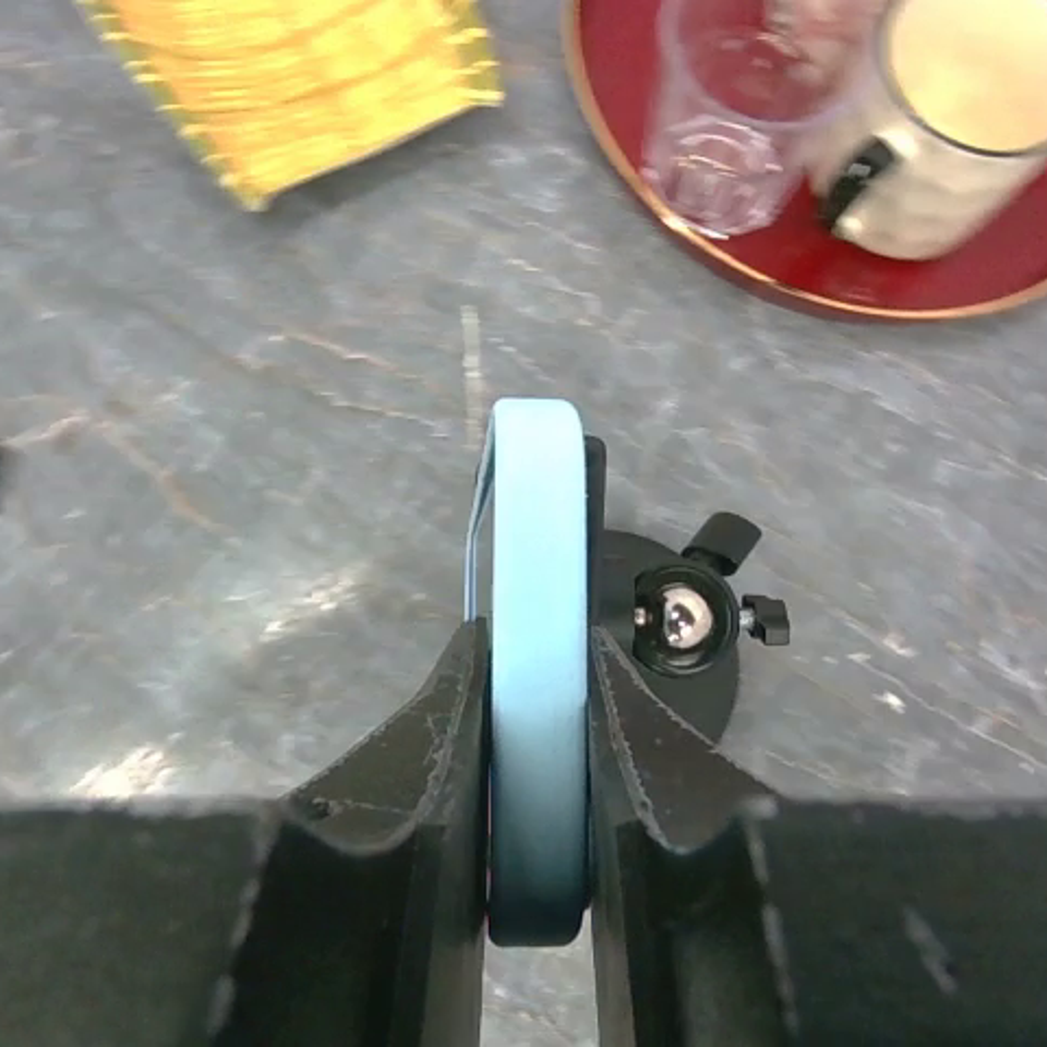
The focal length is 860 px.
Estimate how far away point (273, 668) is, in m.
0.348
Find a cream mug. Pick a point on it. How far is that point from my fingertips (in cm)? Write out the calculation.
Where the fingertips would meet: pixel (541, 644), depth ≈ 14.9 cm
Cream mug: pixel (971, 88), depth ≈ 34.2 cm
Forward = object depth - fingertip depth = 34.2 - 14.9 = 19.3 cm
Right of the fingertips ≈ 17.2 cm
Down from the fingertips ≈ -19.8 cm
Distance = sqrt(forward^2 + right^2 + down^2) = sqrt(19.3^2 + 17.2^2 + (-19.8)^2) = 32.6 cm
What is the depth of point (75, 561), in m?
0.352
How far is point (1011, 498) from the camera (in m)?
0.389
